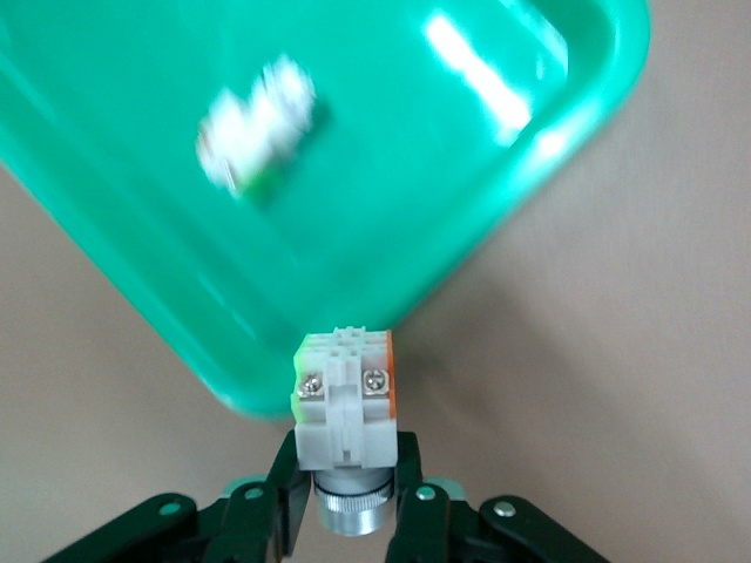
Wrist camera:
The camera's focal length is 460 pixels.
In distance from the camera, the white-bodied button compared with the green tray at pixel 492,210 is closer.
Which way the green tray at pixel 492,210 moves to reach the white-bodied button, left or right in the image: left.
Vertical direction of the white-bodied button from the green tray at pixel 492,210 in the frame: down
